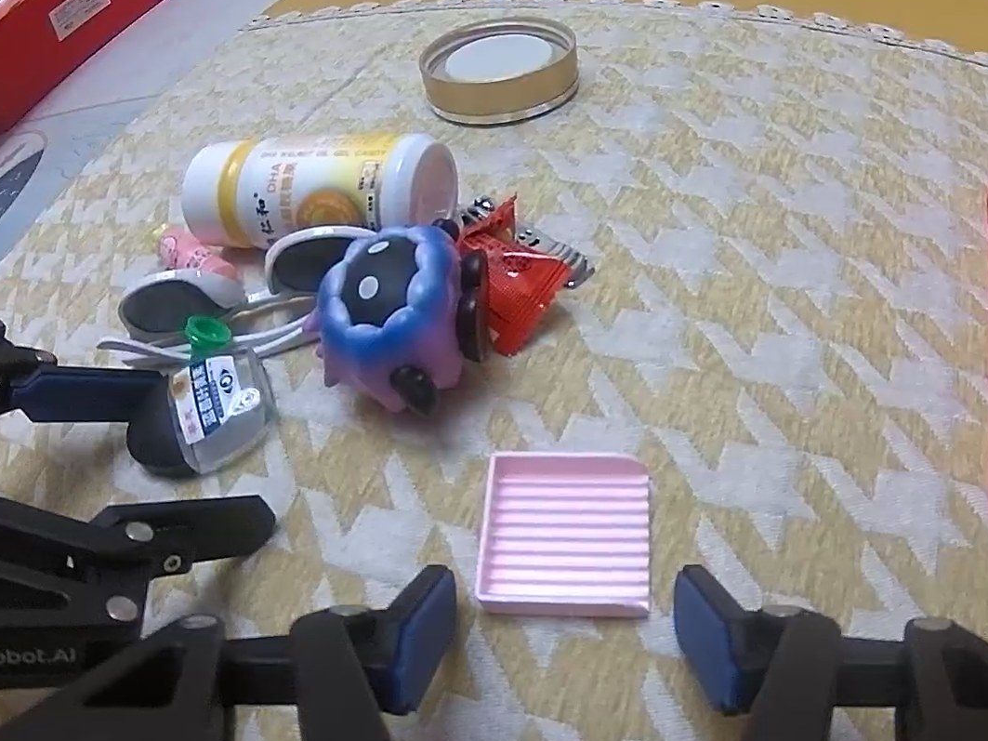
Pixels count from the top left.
If I add a logo on one half, which half keeps it off the eye-drop bottle at 207,414, left or right?
=> right
Which thirds line could the eye-drop bottle at 207,414 reach without crossing the centre of the frame: right or left?
=> left
